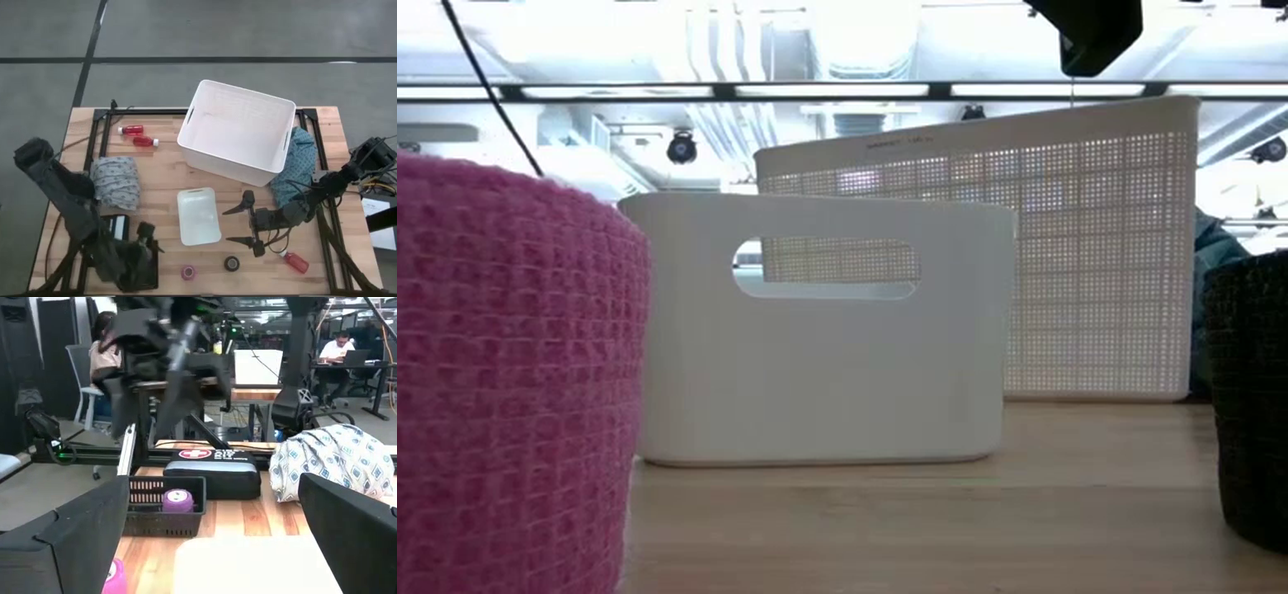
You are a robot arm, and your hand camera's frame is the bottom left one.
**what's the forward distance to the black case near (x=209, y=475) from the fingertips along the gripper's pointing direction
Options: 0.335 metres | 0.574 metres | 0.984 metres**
0.335 metres

